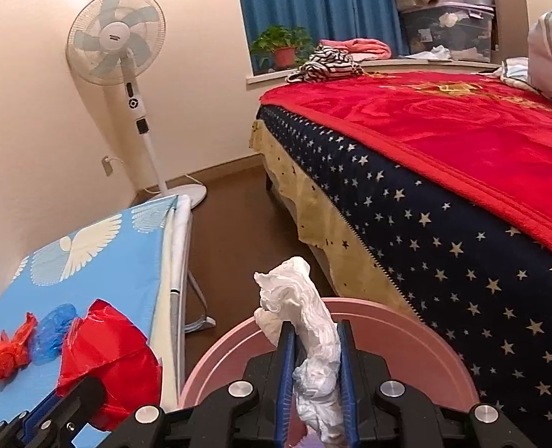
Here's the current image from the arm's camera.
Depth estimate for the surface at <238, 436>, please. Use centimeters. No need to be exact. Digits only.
6
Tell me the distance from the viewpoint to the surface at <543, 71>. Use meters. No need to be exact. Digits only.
0.45
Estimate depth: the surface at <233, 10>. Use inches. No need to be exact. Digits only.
51
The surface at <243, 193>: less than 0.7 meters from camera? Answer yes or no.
No.
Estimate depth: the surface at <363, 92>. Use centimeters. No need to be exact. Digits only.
55
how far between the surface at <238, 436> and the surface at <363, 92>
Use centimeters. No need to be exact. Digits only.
61
